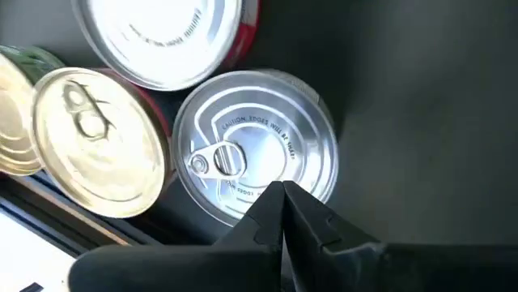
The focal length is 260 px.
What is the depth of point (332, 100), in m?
0.142
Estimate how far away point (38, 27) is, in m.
0.170
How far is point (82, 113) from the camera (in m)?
0.135
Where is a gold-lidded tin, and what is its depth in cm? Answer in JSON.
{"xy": [101, 133], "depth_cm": 13.8}
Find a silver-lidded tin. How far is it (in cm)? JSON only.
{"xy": [164, 40], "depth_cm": 11.5}
